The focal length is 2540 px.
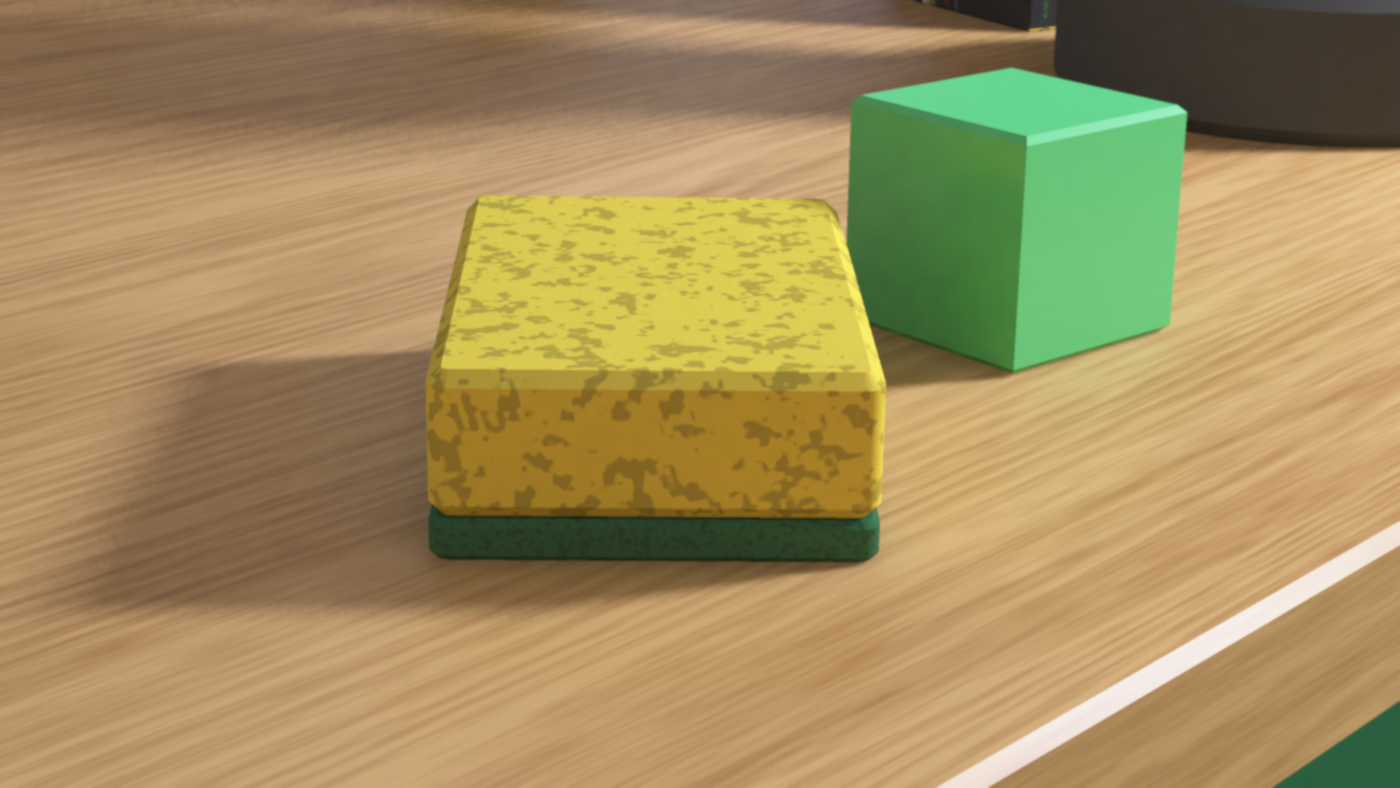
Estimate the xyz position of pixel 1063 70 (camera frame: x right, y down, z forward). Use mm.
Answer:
(88, -78, 614)

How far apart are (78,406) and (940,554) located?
0.458ft

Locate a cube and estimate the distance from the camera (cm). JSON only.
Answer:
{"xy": [1014, 215], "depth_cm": 40.7}

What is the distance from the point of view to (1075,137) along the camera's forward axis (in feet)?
1.342

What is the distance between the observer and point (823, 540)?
0.338m

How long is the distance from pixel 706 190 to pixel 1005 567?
201mm

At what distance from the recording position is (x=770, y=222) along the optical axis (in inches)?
15.82

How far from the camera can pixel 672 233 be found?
0.395 m

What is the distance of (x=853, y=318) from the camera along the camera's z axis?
1.163 feet

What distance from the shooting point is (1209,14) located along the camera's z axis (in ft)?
1.863

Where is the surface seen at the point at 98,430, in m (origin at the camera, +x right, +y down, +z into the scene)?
(-0.091, 0.005, 0.384)

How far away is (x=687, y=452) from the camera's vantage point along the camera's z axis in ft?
1.094

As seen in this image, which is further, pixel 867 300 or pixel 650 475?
pixel 867 300

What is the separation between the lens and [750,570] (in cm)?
33.7

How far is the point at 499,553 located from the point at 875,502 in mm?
50

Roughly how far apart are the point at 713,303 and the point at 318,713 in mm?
94

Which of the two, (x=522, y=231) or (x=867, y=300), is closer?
(x=522, y=231)
